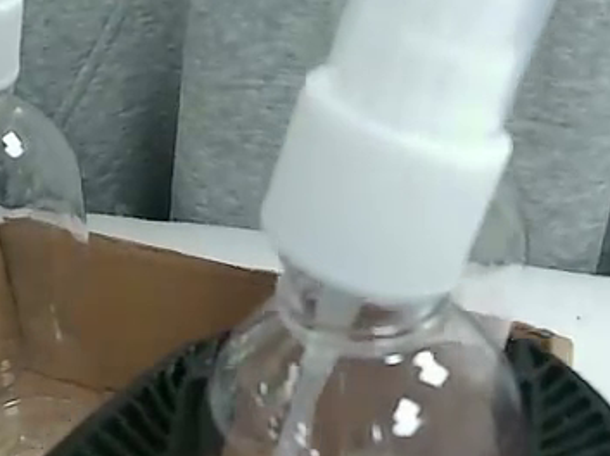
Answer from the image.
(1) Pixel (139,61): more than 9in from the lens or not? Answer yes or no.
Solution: Yes.
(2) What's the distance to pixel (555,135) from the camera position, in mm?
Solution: 285
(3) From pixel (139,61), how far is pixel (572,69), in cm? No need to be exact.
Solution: 17
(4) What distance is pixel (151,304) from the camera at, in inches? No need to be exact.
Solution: 8
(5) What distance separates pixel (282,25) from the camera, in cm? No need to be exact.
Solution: 28
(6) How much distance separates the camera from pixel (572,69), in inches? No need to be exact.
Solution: 11
